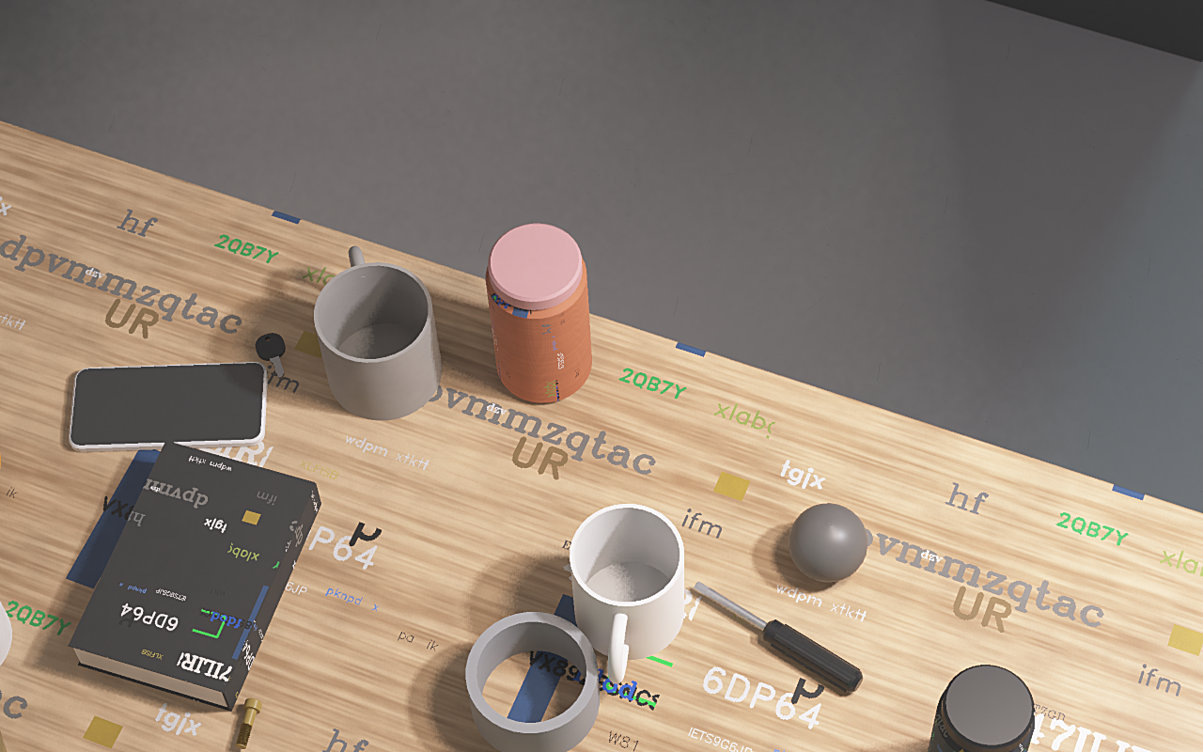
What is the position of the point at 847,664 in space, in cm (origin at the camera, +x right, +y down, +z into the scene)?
(17.2, 20.2, 175.2)

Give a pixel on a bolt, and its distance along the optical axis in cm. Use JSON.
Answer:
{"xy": [248, 721], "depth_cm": 174.9}

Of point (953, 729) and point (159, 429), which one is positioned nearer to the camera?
point (953, 729)

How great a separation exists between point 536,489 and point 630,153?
1.204 meters

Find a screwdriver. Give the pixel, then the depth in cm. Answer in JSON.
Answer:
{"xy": [795, 645], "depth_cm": 175.8}

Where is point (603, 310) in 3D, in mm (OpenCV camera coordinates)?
(3, -75, 2883)

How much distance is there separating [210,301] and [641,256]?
3.420ft

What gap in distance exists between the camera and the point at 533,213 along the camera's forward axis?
295.6 centimetres

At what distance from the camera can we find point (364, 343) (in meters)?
1.914

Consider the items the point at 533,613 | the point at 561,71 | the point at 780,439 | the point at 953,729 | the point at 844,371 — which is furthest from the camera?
the point at 561,71

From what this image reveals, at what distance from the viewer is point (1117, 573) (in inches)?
70.81

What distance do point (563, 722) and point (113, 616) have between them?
1.094 feet

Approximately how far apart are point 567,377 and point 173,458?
0.296 m

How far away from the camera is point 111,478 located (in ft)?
6.115

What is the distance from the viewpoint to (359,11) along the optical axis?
312.2cm

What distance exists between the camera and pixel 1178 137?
2985 millimetres

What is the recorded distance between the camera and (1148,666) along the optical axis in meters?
1.760

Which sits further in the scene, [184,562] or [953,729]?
[184,562]

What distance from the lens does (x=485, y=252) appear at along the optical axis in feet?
9.613
